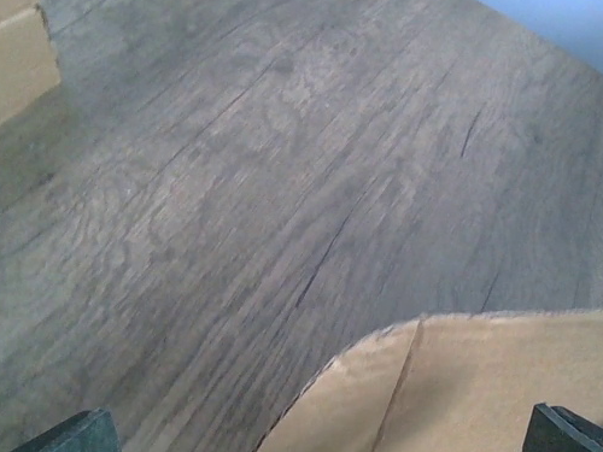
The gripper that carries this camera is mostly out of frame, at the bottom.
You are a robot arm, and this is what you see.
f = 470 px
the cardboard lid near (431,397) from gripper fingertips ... 3 centimeters.
